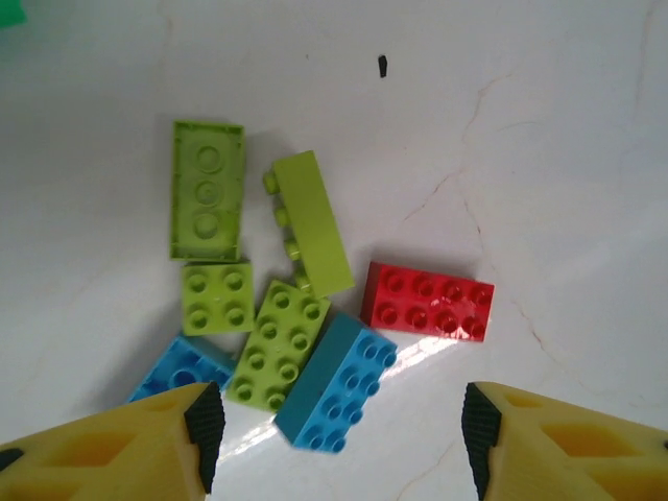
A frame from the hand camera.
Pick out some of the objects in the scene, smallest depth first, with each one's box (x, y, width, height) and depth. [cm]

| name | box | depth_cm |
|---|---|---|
| green object | [264, 151, 91, 146] | 18.1 |
| blue toy brick | [128, 334, 108, 68] | 18.4 |
| green object | [182, 264, 73, 72] | 18.6 |
| blue toy brick | [275, 313, 122, 140] | 19.0 |
| green object | [170, 121, 75, 141] | 19.1 |
| green object | [225, 280, 106, 132] | 20.2 |
| red toy brick | [360, 262, 134, 79] | 20.4 |

